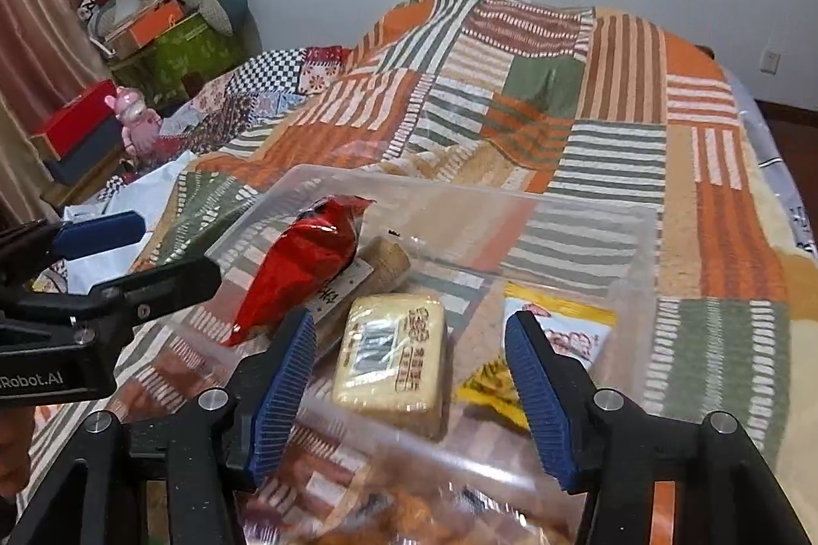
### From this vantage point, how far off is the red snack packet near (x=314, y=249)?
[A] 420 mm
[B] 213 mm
B

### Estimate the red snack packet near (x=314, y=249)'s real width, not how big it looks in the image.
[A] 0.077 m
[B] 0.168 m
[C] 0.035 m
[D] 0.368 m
C

